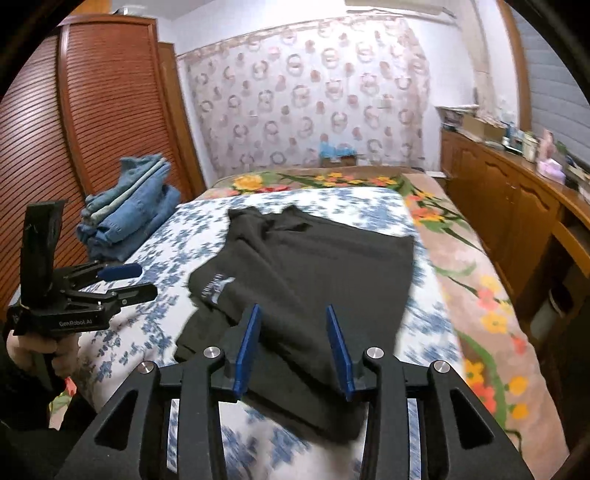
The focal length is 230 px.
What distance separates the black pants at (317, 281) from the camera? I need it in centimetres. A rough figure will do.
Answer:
26 cm
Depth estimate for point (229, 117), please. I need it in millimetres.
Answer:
1972 mm
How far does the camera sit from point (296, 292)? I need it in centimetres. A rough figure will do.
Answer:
25 cm
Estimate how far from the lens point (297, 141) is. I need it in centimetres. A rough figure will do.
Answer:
203 cm
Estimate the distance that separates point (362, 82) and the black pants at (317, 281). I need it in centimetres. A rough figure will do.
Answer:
210 cm
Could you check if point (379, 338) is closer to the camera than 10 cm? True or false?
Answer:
False
